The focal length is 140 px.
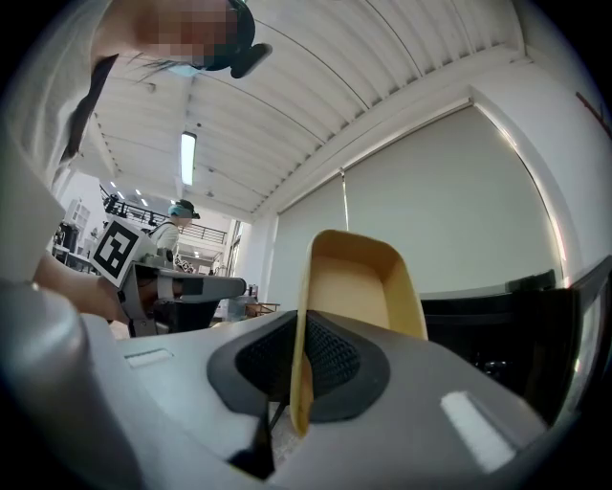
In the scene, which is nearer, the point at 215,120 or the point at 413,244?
the point at 413,244

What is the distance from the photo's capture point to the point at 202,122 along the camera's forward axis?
49.52 inches

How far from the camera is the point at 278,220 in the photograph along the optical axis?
2.854 meters

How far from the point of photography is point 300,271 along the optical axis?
6.362 ft

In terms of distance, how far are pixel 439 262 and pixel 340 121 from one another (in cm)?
170.3

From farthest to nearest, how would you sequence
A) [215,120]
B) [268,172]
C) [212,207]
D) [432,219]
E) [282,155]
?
1. [212,207]
2. [268,172]
3. [282,155]
4. [215,120]
5. [432,219]

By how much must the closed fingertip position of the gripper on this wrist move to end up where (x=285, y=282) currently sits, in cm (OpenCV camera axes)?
(-28.3, 55.7, 204.5)

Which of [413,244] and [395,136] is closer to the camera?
[413,244]

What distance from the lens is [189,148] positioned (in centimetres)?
129.2

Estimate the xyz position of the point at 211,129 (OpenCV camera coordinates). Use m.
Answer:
(-1.175, -1.434, 1.377)

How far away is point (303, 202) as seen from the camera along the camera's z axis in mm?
2289

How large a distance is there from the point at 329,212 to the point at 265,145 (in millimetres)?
1252

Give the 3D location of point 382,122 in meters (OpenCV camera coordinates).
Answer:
(0.778, -1.198, 1.090)

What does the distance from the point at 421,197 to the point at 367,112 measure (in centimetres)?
109.1

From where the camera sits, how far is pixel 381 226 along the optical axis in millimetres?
1189

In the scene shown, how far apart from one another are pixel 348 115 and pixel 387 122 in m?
0.448

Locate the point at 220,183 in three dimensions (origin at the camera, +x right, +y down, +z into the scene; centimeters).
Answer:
(-158.2, -111.9, 240.2)

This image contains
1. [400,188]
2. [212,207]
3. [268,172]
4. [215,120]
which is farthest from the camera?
[212,207]

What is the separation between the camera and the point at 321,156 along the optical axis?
1724 millimetres

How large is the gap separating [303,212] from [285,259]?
31.38 inches

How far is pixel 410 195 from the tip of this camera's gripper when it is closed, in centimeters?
133.5

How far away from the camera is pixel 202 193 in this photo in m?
2.683

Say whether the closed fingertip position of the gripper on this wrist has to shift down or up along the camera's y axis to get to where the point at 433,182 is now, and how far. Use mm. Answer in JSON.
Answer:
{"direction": "up", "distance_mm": 523}

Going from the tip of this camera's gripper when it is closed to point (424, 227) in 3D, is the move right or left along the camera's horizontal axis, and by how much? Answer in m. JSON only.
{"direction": "right", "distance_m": 0.890}

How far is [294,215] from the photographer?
7.973 feet

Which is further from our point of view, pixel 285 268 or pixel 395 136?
pixel 285 268

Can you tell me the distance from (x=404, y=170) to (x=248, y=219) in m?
3.323
